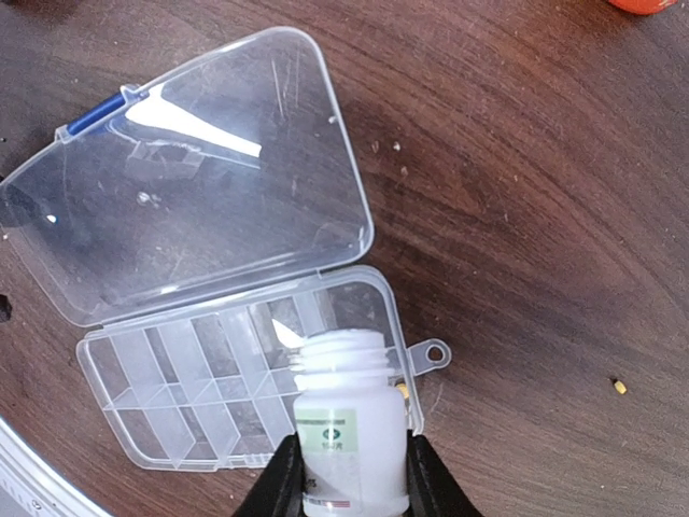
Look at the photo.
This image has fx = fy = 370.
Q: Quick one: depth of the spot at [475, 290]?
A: Around 116 millimetres.
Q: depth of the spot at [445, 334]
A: Around 120 millimetres.
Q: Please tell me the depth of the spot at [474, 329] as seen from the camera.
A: Around 118 millimetres.
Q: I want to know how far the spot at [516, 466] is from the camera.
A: Around 128 millimetres.
